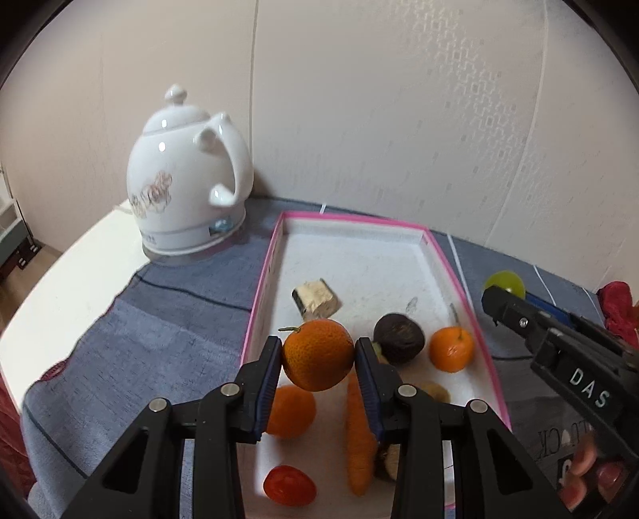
lens-to-pink-rimmed tray at (262, 296) distance: 8 inches.
the dark round fruit at (399, 338) distance from viewpoint: 7 inches.
the carrot at (358, 435) depth from viewpoint: 5 inches.
the pink-rimmed tray at (262, 296) to the dark round fruit at (399, 338) dist: 5 inches.
farther from viewpoint the red tomato at (290, 485) vs the white kettle at (188, 184): The white kettle.
estimated depth of the point at (142, 135): 7 inches.
